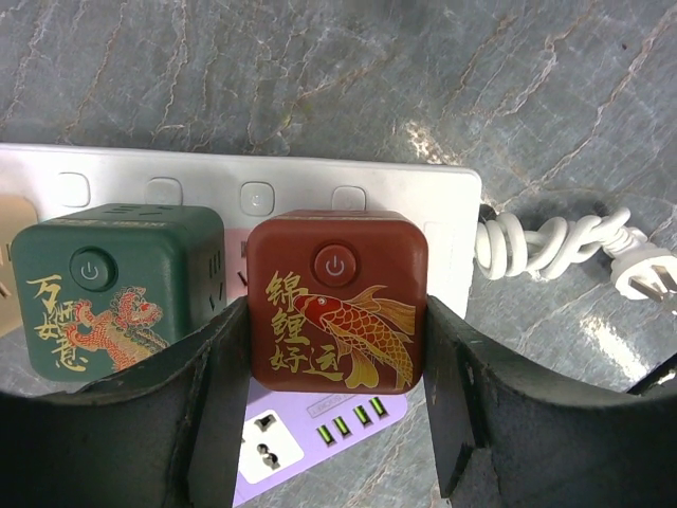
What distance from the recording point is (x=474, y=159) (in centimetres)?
21.5

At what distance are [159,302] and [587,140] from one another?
216 mm

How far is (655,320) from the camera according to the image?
23.9cm

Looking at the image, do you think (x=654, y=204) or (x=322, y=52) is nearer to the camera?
(x=322, y=52)

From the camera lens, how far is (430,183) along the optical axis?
0.188 meters

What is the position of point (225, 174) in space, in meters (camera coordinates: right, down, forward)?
(-0.053, -0.036, 0.185)

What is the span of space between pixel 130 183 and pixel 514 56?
19.3 cm

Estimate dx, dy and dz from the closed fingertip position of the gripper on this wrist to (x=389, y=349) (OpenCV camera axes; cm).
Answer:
(1.6, 1.1, -2.0)

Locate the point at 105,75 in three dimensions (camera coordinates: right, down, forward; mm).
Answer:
(-117, -88, 202)

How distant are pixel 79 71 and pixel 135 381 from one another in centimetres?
19.0

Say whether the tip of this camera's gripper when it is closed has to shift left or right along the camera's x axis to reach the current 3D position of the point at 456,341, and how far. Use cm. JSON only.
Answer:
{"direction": "right", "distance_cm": 3.0}

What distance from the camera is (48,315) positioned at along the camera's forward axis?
5.40 inches

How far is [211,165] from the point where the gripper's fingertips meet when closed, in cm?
8.9

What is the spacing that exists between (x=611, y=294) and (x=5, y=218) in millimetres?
301

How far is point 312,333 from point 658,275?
18.2cm

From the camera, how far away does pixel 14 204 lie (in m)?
0.175

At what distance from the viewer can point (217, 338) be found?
0.106m

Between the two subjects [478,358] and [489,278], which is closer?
[478,358]

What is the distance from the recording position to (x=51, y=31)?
197mm

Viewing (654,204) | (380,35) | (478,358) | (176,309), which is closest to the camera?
(478,358)

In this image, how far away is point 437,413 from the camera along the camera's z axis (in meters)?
0.127

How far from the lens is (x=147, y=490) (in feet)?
0.230

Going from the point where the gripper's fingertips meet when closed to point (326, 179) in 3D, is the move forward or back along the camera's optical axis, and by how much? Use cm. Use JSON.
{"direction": "forward", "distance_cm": 3.7}

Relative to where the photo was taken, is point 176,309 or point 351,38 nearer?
point 176,309

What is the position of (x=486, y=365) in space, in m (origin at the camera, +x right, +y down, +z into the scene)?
(0.030, 0.023, 0.087)

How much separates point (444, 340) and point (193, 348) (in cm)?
6.6

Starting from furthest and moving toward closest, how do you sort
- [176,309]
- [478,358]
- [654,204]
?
[654,204]
[176,309]
[478,358]
